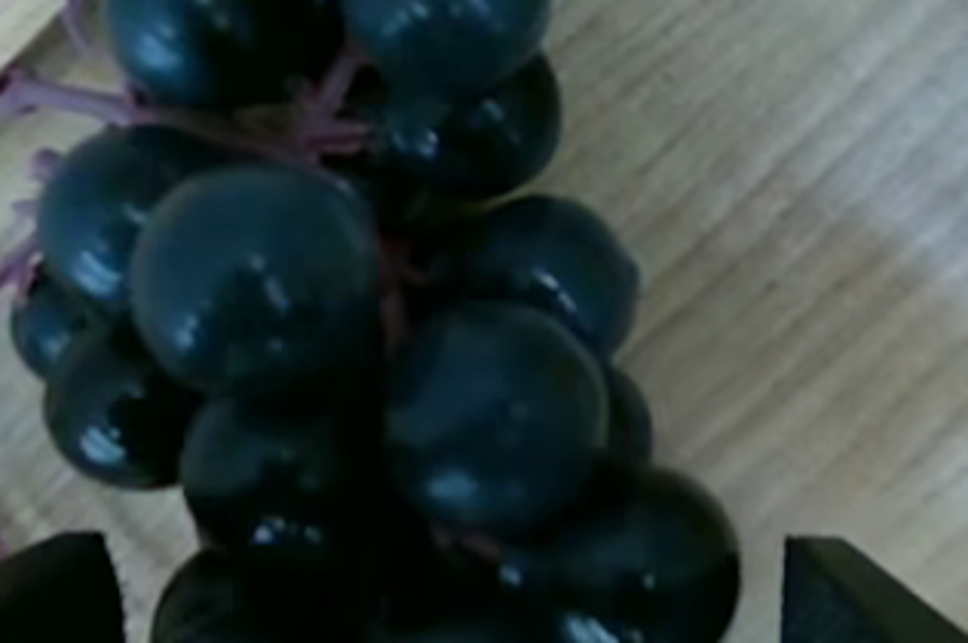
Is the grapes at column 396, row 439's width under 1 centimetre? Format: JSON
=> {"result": false}
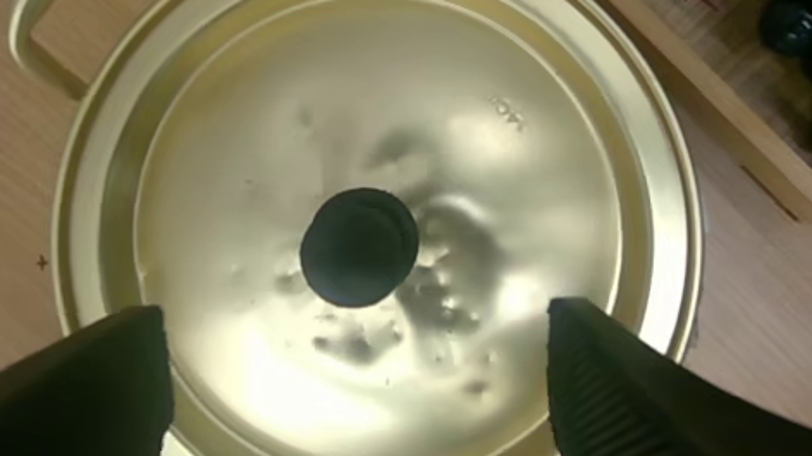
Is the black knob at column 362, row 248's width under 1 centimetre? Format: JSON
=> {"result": false}
